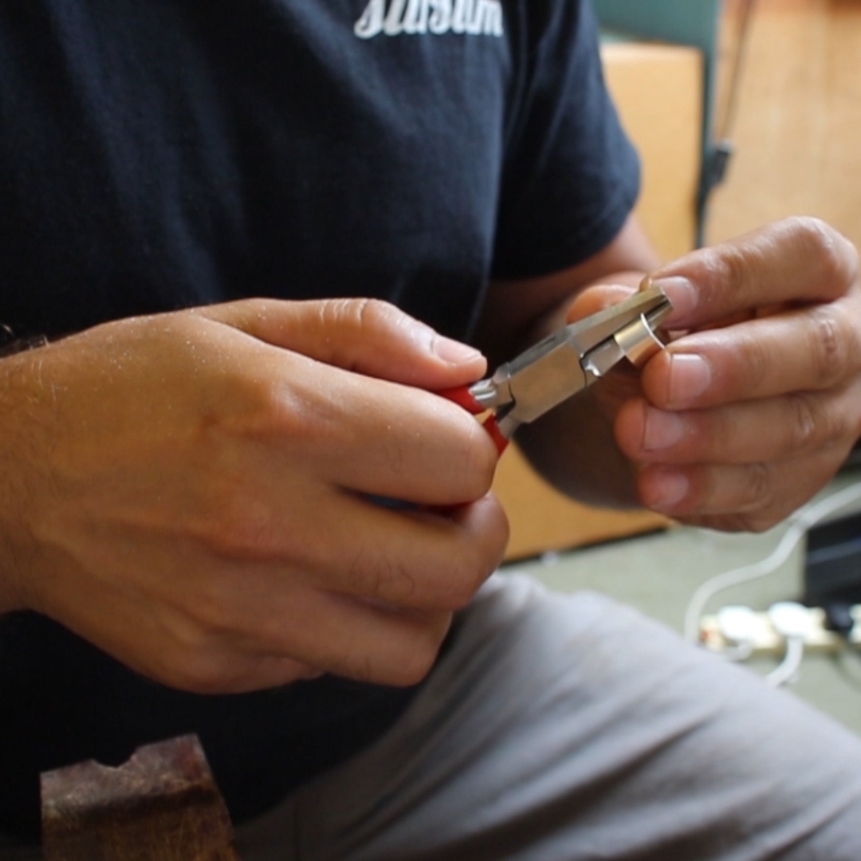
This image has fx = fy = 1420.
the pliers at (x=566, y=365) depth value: 31.4 cm
